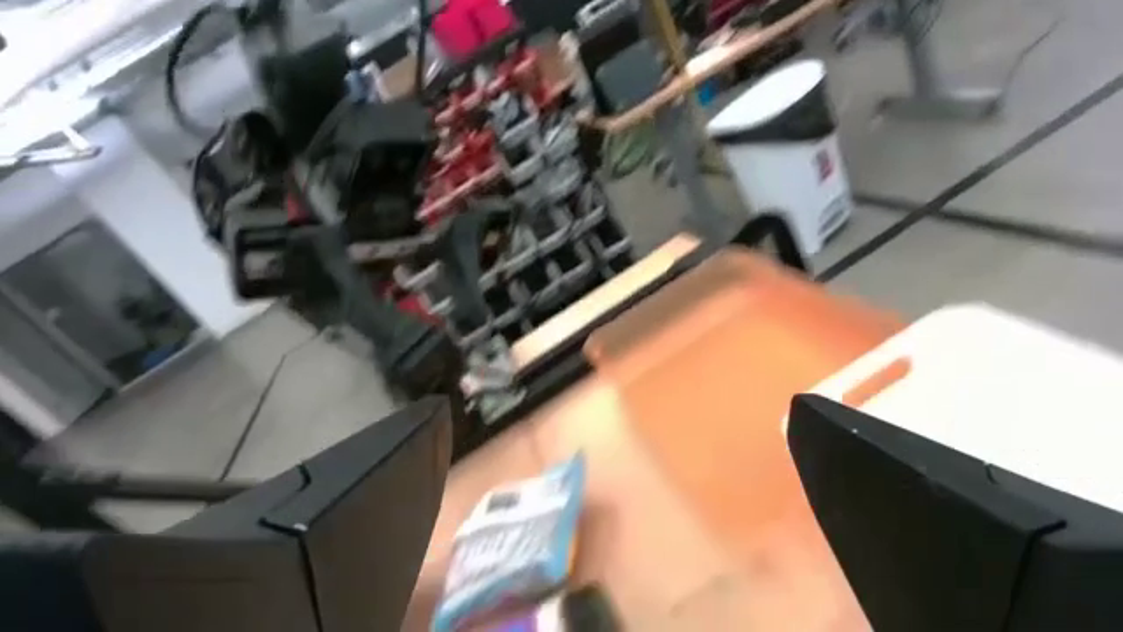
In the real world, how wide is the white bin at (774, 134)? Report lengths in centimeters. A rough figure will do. That'd be about 38 cm.
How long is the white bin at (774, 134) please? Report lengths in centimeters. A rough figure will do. 63 cm, roughly.
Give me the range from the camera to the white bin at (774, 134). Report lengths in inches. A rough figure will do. About 76 in from the camera.
